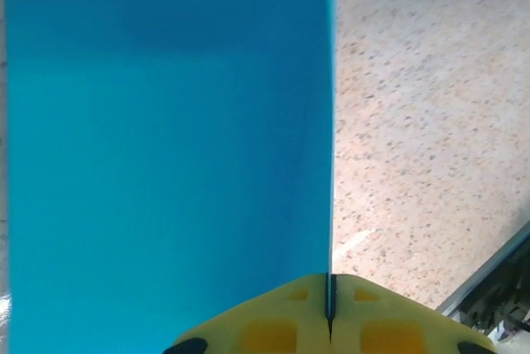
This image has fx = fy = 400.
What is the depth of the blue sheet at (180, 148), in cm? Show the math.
Physical size ≈ 14.5 cm
Opposite edges: (8, 151), (332, 146)
Apparent size = √((332 − 8)² + (151 − 146)²) = 324 px
Distance = focal length × physical size / apparent size = 400 × 14.5 / 324 = 17.9 cm
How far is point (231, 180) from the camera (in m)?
0.196
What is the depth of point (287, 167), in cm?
21.1
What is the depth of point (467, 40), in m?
0.274
